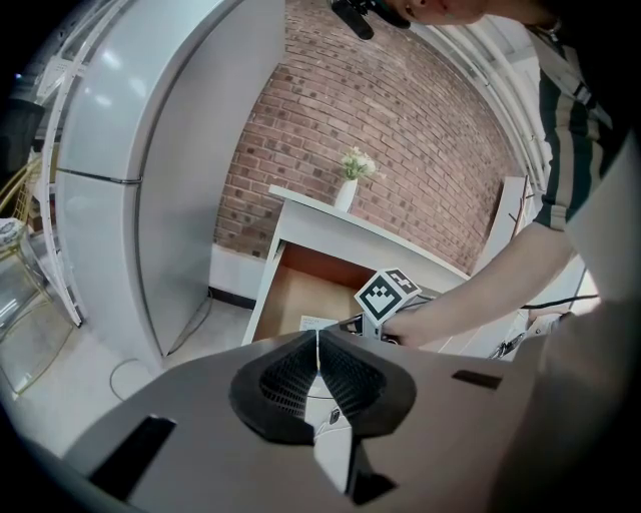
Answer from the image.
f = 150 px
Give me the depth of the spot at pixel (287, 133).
The spot at pixel (287, 133) is at a depth of 64.5 centimetres.

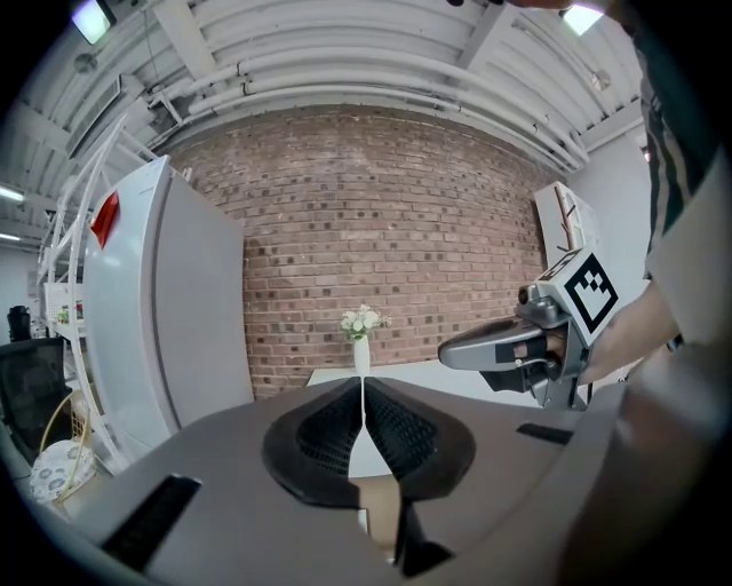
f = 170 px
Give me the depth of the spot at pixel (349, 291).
The spot at pixel (349, 291) is at a depth of 88.9 centimetres.

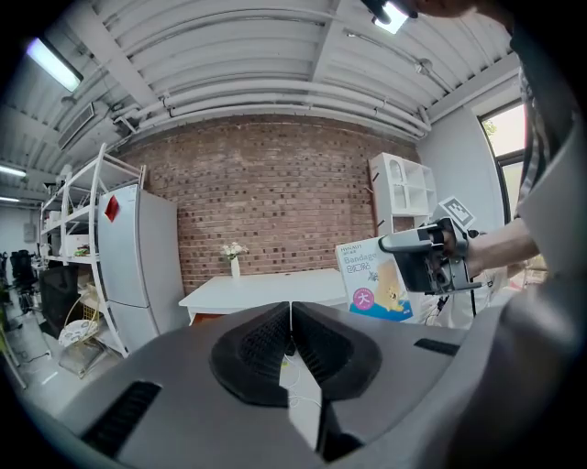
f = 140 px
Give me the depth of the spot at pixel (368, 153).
The spot at pixel (368, 153) is at a depth of 153.3 centimetres.

